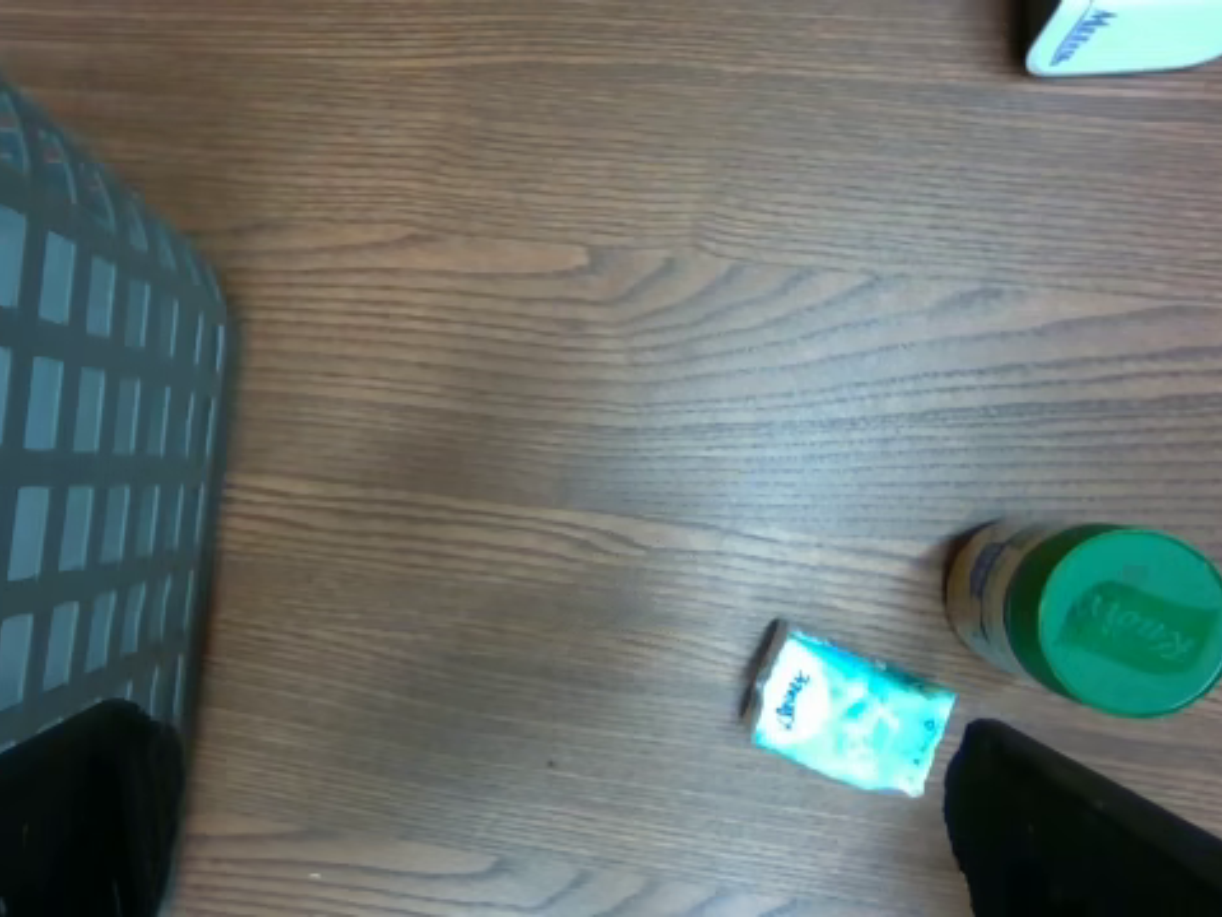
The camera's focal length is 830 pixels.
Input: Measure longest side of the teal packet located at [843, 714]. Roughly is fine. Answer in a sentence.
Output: From one end to the other, the teal packet located at [843, 714] is roughly 75 millimetres.
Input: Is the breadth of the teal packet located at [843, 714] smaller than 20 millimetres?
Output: nope
